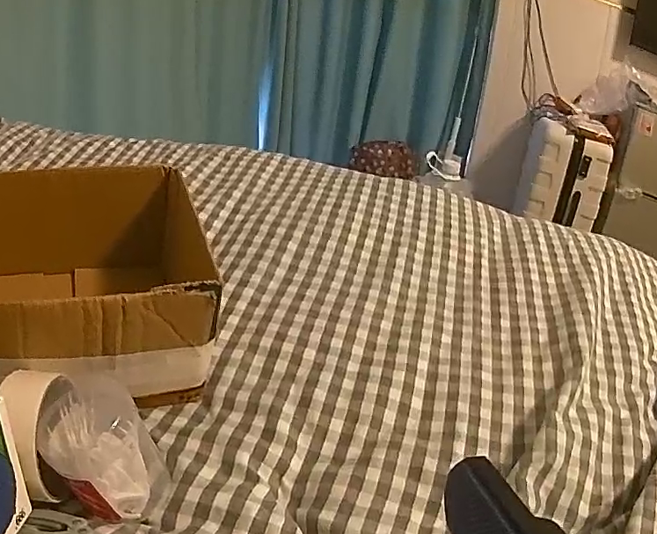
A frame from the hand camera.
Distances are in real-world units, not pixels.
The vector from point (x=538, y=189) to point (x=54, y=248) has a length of 160.5 centimetres.
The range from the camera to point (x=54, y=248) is 42.7 centimetres.
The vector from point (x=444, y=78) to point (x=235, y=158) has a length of 167.7 centimetres.
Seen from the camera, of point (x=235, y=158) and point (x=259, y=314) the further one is point (x=235, y=158).
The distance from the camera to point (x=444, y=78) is 210.0 centimetres.
